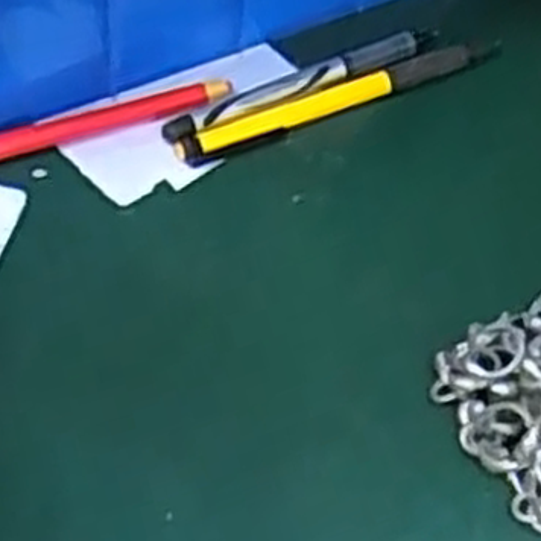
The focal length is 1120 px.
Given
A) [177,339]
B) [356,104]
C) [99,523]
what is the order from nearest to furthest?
[99,523] < [177,339] < [356,104]

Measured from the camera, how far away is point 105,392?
0.349 meters

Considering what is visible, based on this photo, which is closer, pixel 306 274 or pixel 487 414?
pixel 487 414

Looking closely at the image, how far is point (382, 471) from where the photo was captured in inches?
13.56

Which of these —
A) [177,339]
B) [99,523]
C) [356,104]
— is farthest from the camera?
[356,104]

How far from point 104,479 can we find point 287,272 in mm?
98

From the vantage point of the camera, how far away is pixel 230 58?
44.4cm

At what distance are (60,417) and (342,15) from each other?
0.206 meters

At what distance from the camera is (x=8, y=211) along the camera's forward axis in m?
0.388

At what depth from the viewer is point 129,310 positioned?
37.0 cm

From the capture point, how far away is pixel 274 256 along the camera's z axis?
1.280ft

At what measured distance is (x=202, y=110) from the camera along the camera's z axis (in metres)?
0.412

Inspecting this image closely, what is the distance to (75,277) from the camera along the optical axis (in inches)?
14.85

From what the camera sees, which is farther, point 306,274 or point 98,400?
point 306,274

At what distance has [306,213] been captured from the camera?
0.401 metres

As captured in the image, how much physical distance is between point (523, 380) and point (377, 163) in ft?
0.357

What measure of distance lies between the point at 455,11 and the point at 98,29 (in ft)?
0.496

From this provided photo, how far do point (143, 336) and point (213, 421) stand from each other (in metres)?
0.038

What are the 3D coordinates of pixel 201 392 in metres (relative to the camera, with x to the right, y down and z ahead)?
(-0.022, 0.038, 0.354)

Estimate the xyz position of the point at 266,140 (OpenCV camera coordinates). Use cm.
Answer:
(-0.1, -4.9, 41.5)

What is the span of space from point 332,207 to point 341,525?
4.75 inches

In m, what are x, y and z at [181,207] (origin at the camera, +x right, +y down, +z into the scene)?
(-0.032, -0.023, 0.399)
